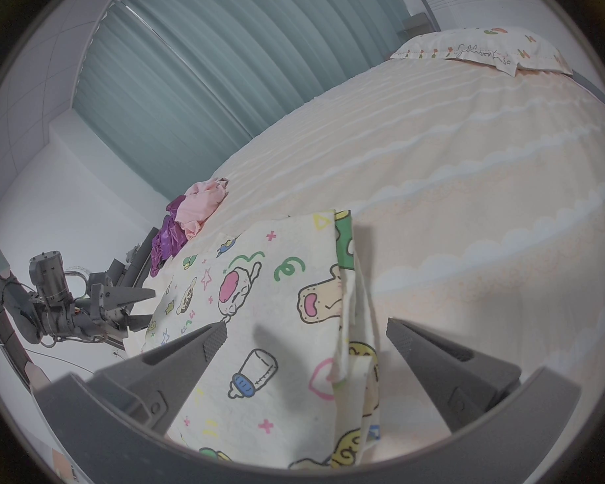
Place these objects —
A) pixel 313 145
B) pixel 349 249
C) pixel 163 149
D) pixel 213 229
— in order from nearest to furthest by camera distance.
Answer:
pixel 349 249
pixel 313 145
pixel 213 229
pixel 163 149

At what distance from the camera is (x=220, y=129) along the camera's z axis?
130.9 cm

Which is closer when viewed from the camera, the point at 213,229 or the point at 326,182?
the point at 326,182

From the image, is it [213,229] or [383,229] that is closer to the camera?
[383,229]

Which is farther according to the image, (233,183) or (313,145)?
(233,183)

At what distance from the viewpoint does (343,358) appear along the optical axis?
72mm

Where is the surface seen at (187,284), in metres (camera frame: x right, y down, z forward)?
(-0.147, 0.055, 0.190)

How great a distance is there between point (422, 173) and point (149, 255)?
102.47 inches

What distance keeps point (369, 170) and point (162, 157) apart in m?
2.336

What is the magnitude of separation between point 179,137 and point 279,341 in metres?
2.084

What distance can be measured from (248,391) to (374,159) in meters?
0.240

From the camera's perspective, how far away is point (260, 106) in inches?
45.85

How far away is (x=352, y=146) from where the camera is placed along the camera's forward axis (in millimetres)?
220

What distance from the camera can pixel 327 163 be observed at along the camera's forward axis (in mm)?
230

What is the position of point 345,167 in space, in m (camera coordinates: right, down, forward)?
(0.054, -0.093, 0.199)

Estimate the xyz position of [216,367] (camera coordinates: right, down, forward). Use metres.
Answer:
(-0.065, 0.096, 0.104)

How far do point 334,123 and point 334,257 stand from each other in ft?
1.138

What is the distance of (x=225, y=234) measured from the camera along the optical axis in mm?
299

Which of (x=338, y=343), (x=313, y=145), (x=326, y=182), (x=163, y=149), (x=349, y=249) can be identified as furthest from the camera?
(x=163, y=149)

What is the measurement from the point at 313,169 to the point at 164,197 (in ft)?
8.848

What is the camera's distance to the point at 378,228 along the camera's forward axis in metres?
0.126

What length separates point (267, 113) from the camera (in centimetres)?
121.0

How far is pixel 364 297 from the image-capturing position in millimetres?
98
